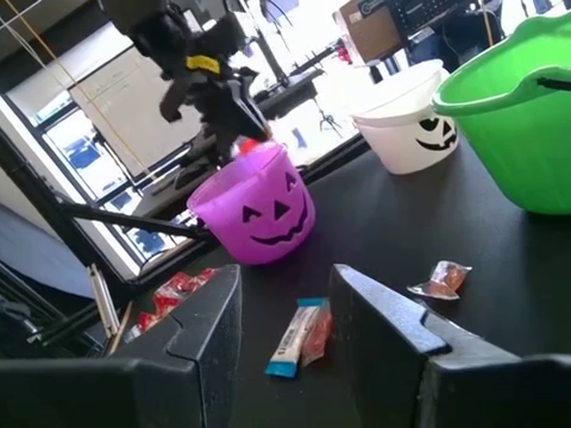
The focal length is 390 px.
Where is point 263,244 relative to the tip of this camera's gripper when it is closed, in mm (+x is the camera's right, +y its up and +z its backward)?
(-33, -24, -434)

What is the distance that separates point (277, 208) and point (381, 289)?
17.20 inches

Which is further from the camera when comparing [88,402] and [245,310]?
[245,310]

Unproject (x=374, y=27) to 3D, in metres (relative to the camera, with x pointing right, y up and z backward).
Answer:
(0.523, 1.110, -2.344)

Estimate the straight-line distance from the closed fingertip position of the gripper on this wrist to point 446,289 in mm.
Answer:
279

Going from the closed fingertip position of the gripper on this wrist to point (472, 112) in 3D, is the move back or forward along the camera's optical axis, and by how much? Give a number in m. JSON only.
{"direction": "forward", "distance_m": 0.204}

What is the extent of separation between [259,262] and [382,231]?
0.182 meters

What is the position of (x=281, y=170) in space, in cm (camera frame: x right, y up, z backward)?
(-0.7, 5.9, -52.6)

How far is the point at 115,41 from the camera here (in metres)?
3.279

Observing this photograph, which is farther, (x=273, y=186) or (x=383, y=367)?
(x=273, y=186)

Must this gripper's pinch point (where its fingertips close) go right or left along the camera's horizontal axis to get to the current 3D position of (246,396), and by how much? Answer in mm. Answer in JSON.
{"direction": "left", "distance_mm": 38}

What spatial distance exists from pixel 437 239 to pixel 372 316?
37.0 cm

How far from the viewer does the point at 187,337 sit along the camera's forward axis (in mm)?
64

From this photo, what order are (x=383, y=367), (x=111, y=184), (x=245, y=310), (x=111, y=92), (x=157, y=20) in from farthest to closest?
(x=111, y=184) > (x=111, y=92) > (x=245, y=310) > (x=157, y=20) > (x=383, y=367)

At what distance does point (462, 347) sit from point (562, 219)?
0.356 m

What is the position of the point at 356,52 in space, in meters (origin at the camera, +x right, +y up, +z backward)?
(0.439, 1.014, -2.469)

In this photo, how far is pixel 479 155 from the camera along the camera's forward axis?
1.192 ft

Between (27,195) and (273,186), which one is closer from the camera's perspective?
(273,186)

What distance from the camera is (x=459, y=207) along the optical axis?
1.468 feet

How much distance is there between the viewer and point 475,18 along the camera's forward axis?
8.049ft

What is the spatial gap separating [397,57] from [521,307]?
8.180 feet

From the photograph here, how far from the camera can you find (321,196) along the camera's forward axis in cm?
69.4

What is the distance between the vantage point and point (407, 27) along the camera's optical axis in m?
2.297

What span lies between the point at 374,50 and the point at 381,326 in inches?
102.14

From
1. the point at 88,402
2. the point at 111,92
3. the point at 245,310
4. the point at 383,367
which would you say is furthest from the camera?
the point at 111,92

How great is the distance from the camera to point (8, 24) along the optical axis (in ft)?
9.745

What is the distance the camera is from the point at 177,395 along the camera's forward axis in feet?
0.152
